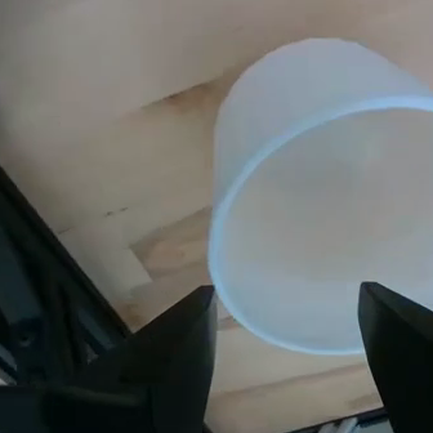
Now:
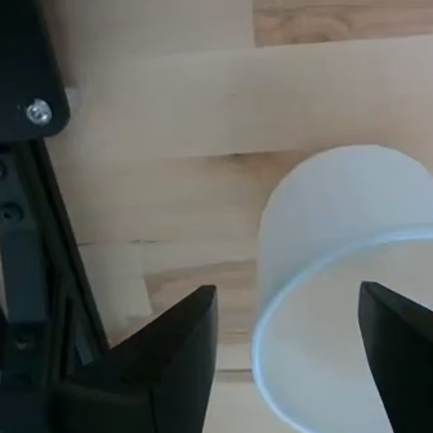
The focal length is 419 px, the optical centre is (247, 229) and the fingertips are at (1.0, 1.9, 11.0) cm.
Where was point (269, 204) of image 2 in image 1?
[216, 131]
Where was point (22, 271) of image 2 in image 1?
[3, 274]
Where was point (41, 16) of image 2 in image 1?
out of view
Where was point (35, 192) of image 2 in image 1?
out of view
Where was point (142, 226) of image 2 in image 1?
[107, 197]
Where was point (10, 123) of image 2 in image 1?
out of view
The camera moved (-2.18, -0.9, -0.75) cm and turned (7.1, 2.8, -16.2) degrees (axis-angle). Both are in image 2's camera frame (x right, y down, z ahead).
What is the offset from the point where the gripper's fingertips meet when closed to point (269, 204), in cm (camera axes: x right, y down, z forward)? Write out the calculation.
Match in image 1: (216, 131)
Lens distortion: small
Without the rotation = (216, 131) rotated by (-7.1, -2.8, 16.2) degrees = (217, 176)
Disparity in x = 217 − 269 = -52 px
Pixels from centre = 217 − 247 = -30 px
Depth = (focal length × move right − pixels from centre × move ahead) / disparity = (419 × (-2.18) − (-30) × (-0.75)) / (-52) = (-913.42 − 22.5) / (-52) = -935.92 / (-52) = 18.0 cm
Right of the camera = (x − centre x) × depth / focal length = (269 − 247) × 18.0 / 419 = 0.9 cm
Down from the camera = (y − centre y) × depth / focal length = (204 − 229) × 18.0 / 419 = -1.1 cm
Offset = (right, down, depth) − fingertips = (0.9, -1.1, 18.0) − (1.0, 1.9, 11.0) = (-0.1, -3.0, 7.0) cm
Is that point where the fingertips would close? no
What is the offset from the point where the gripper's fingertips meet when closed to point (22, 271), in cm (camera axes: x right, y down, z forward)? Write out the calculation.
Match in image 1: (3, 274)
Lens distortion: small
Without the rotation = (3, 274) rotated by (-7.1, -2.8, 16.2) degrees = (-38, 252)
Disparity in x = -38 − 22 = -60 px
Pixels from centre = -38 − 247 = -285 px
Depth = (focal length × move right − pixels from centre × move ahead) / disparity = (419 × (-2.18) − (-285) × (-0.75)) / (-60) = (-913.42 − 213.75) / (-60) = -1127.17 / (-60) = 18.8 cm
Right of the camera = (x − centre x) × depth / focal length = (22 − 247) × 18.8 / 419 = -10.1 cm
Down from the camera = (y − centre y) × depth / focal length = (271 − 229) × 18.8 / 419 = 1.9 cm
Offset = (right, down, depth) − fingertips = (-10.1, 1.9, 18.8) − (1.0, 1.9, 11.0) = (-11.1, 0.0, 7.8) cm
Is that point where the fingertips would close? no
